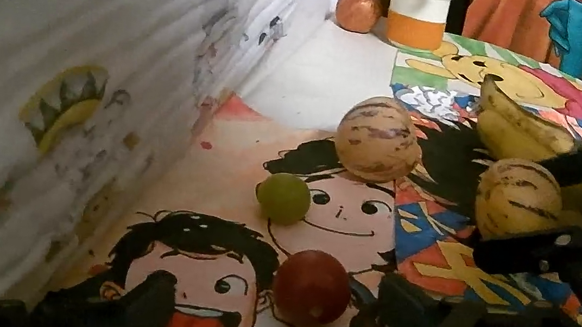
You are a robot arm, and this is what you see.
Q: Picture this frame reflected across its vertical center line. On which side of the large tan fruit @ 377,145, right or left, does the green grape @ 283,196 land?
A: right
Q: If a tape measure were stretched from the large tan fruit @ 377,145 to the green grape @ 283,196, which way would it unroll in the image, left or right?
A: left
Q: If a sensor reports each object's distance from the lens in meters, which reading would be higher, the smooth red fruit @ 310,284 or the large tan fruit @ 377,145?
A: the large tan fruit
